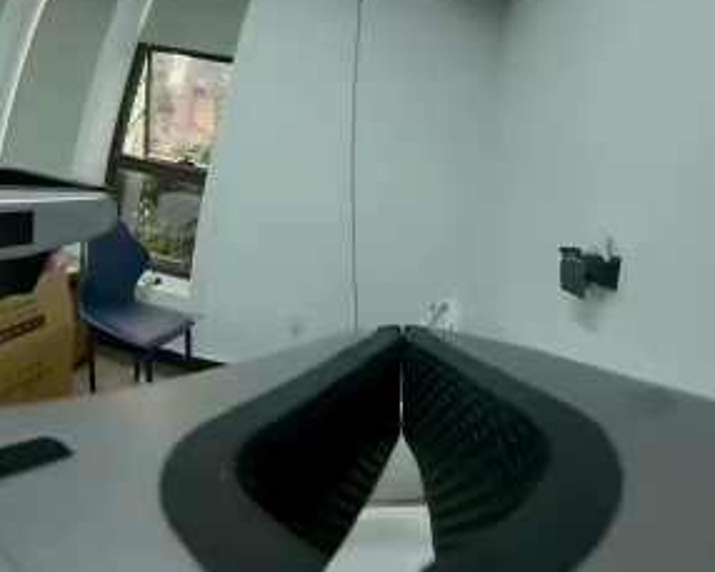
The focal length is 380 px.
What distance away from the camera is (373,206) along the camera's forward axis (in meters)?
2.122

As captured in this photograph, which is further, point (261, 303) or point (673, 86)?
point (261, 303)

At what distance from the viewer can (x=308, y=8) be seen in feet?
6.146

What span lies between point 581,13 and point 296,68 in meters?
1.565

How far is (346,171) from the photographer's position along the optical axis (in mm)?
2083

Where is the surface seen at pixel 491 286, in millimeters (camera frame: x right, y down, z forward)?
(671, 21, 1908)

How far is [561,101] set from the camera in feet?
4.169

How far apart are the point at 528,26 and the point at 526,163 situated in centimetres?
79.4

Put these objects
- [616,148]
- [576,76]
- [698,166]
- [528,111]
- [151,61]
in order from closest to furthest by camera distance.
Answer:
[698,166] < [616,148] < [576,76] < [528,111] < [151,61]

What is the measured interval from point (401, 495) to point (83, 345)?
1791mm

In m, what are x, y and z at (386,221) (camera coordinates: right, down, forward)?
(0.159, -0.359, 2.139)

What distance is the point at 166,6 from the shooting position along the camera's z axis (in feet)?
6.720

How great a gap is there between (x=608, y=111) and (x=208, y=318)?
224.1 cm

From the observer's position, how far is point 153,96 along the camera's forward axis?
2299 millimetres

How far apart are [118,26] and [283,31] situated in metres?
1.137

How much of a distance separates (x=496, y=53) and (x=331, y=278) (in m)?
1.691

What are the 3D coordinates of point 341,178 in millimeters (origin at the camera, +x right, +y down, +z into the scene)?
(-99, -592, 2093)

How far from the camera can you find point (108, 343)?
2.285m

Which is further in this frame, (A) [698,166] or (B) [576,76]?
(B) [576,76]

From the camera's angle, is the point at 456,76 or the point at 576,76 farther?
the point at 456,76

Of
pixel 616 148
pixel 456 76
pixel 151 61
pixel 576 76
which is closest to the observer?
pixel 616 148

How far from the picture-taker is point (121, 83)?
2.152m

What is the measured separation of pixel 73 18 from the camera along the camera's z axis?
1.990 meters
